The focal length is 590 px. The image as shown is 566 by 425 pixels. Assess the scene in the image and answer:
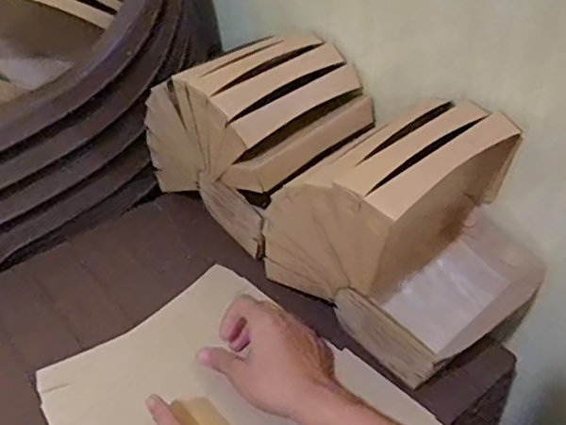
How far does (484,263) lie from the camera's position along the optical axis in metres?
0.628

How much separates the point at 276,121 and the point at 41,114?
311 mm

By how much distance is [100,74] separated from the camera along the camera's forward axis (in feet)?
2.430

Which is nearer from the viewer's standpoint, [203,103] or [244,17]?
[203,103]

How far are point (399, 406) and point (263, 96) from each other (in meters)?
0.341

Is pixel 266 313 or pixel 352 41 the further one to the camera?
pixel 352 41

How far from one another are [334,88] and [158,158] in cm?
24.5

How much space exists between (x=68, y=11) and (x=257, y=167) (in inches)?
12.24

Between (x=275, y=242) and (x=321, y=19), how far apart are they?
27.9 centimetres

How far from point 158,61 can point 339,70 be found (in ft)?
0.765

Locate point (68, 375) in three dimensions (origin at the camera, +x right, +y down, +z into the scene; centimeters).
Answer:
(-20.6, 15.6, 56.9)

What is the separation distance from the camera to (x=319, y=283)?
0.574m

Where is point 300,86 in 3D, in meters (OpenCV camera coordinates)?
(0.020, -0.141, 0.663)

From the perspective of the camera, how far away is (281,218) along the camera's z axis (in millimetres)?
570

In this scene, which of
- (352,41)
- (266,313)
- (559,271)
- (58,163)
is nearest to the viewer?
(266,313)

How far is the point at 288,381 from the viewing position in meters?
0.482

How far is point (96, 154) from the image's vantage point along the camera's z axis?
77.9cm

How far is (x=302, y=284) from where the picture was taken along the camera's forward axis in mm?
603

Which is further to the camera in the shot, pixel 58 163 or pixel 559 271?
pixel 58 163

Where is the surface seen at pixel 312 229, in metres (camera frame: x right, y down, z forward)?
(0.027, 0.016, 0.536)

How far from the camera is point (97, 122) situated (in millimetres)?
765

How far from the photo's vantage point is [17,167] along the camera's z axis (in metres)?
0.743

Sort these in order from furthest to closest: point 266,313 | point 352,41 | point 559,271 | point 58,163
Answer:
1. point 58,163
2. point 352,41
3. point 559,271
4. point 266,313
